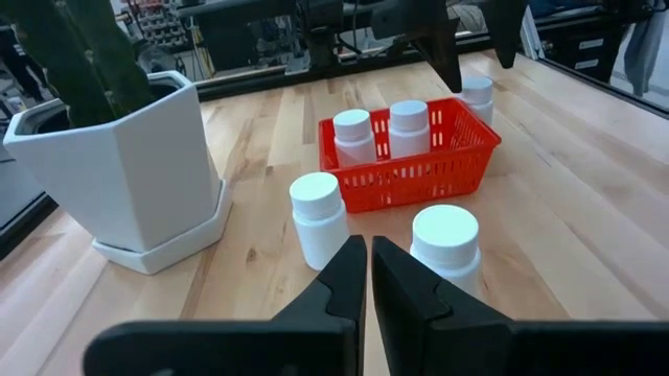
[request] What's the z-distance of the point at [79, 80] from the camera?
Options: 108mm | 71mm | 164mm | 250mm
[reply] 250mm
[request] Measure the straight-line distance from the point at [399, 318] to the point at [244, 280].
Options: 232mm | 150mm
[reply] 232mm
[request] what's the real distance the point at [79, 80] to the point at [436, 191]
Options: 306mm | 101mm | 176mm | 58mm
[reply] 306mm
[request] Distance from the point at [589, 46] to the point at [331, 210]?
Options: 762mm | 1499mm
[reply] 762mm
[request] Could you estimate how far the point at [436, 191] is from the camera?
Options: 321mm | 470mm
[reply] 321mm
[request] Out of the point at [463, 134] and the point at [244, 280], which one is the farther away?
Options: the point at [244, 280] | the point at [463, 134]
[reply] the point at [463, 134]
[request] Next: the point at [399, 318] or the point at [589, 46], which is closer to the camera?
Options: the point at [399, 318] | the point at [589, 46]
[reply] the point at [399, 318]
[request] Estimate the camera's range to the point at [331, 210].
Options: 250mm | 470mm
[reply] 250mm
